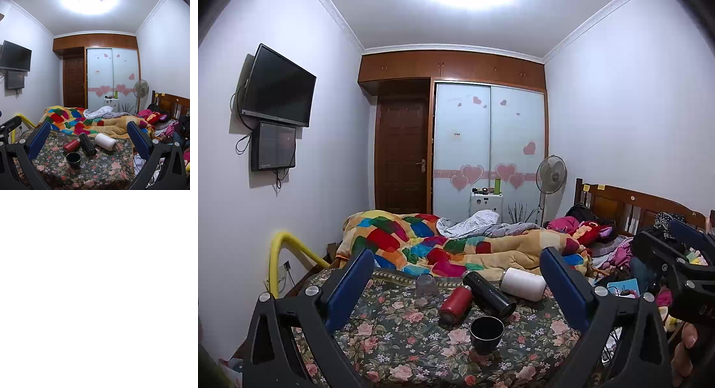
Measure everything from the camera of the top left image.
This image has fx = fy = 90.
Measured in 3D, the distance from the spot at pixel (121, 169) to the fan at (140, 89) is 1.78 meters.
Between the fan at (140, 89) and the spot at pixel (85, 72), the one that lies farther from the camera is the spot at pixel (85, 72).
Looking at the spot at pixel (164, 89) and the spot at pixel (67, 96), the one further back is the spot at pixel (67, 96).
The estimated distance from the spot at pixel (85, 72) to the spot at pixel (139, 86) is 1.40 meters.
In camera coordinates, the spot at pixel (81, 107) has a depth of 3.08 meters.
